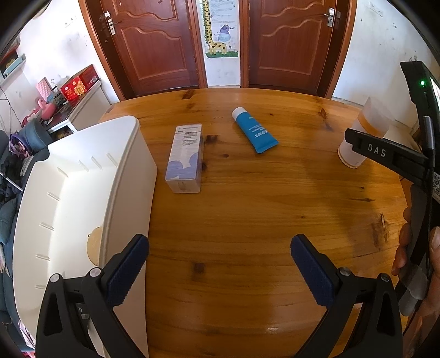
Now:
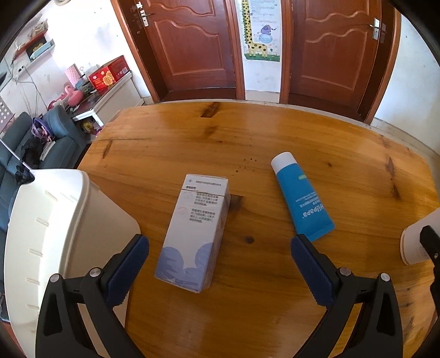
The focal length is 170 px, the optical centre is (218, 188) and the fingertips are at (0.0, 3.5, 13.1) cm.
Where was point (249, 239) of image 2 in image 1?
[225, 155]
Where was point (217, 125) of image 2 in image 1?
[194, 102]
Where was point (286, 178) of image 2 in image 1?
[242, 120]
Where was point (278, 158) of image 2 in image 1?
[235, 110]
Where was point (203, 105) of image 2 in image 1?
[182, 92]
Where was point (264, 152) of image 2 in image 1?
[227, 112]
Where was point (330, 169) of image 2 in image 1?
[272, 116]
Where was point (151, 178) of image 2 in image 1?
[153, 137]
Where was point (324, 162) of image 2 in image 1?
[267, 113]
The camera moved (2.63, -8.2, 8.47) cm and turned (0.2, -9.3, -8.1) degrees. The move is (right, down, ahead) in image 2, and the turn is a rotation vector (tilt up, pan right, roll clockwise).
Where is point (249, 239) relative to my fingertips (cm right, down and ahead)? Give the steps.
In image 1: (225, 155)
Lens distortion: small
Corrected for the turn = (225, 155) rotated by (-0.2, 9.3, 8.1) degrees = (258, 158)
Parallax in y = 158 - 239 = -81 px
Pixels from centre = 158 - 188 = -30 px
Depth = (focal length × move down - pixels from centre × move ahead) / parallax = (170 × (-8.2) - (-30) × 8.47) / (-81) = (-1394 - (-254.1)) / (-81) = -1139.9 / (-81) = 14.1 cm
Right of the camera ≈ 2.7 cm
Down from the camera ≈ 4.4 cm
Offset = (right, down, depth) - fingertips = (2.7, 4.4, 14.1) - (0.0, 3.5, 13.1) = (2.7, 0.9, 1.0) cm
Between the fingers? maybe
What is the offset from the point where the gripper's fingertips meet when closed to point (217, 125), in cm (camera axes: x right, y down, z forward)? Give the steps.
In image 1: (194, 102)
Lens distortion: too large to triangulate
Depth by eye ≈ 20.6 cm
Right of the camera ≈ -0.1 cm
Down from the camera ≈ -8.1 cm
Offset = (right, down, depth) - fingertips = (-0.1, -8.1, 20.6) - (0.0, 3.5, 13.1) = (-0.1, -11.6, 7.5) cm
Between the fingers? no
